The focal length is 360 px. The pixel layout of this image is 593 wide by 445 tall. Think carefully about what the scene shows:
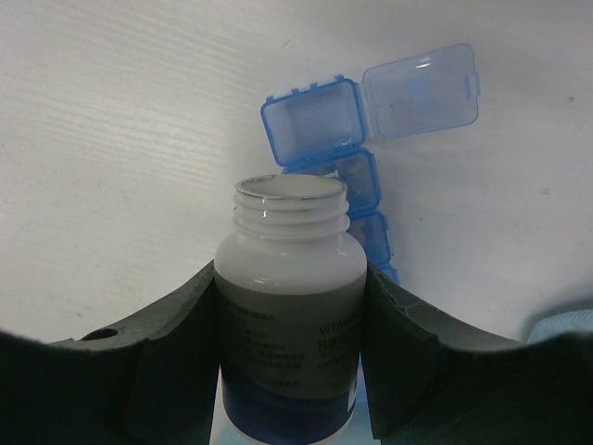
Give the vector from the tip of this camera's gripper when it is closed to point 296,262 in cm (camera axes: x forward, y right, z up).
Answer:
(-5.1, 0.2, 0.6)

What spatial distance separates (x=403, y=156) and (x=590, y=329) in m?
0.14

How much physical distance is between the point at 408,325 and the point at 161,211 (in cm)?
13.8

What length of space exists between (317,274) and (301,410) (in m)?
0.04

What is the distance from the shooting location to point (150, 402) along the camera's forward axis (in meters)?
0.07

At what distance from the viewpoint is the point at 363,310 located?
4.78 inches

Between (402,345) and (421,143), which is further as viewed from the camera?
(421,143)

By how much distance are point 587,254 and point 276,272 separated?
18.6 centimetres

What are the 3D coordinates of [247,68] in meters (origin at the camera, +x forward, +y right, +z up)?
(0.154, -0.021, 0.067)

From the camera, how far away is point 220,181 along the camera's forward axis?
0.17 meters

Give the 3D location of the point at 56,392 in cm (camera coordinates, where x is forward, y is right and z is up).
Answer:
(4.6, -3.1, -2.2)

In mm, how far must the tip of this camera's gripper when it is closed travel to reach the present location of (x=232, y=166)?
57

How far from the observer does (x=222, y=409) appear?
227mm

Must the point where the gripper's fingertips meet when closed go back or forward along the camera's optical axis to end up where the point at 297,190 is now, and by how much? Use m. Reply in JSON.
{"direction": "back", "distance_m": 0.040}

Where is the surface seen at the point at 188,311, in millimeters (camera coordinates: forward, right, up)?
(91, -27, -22)

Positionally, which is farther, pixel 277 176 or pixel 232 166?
pixel 232 166

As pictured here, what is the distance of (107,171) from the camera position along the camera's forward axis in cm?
17.2

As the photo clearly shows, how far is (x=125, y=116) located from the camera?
0.16 m

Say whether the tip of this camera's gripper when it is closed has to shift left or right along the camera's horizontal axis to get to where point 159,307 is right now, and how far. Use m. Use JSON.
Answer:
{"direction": "left", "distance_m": 0.034}

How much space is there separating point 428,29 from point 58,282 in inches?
8.71

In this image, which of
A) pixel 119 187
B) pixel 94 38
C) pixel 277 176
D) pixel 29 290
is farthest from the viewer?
pixel 29 290

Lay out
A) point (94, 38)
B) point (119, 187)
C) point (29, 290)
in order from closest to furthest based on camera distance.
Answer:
1. point (94, 38)
2. point (119, 187)
3. point (29, 290)

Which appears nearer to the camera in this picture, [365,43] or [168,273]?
[365,43]

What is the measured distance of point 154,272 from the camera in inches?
7.61

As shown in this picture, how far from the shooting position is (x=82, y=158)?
16.9 cm

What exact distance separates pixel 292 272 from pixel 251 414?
0.05 meters

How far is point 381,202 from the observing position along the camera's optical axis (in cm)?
17.9
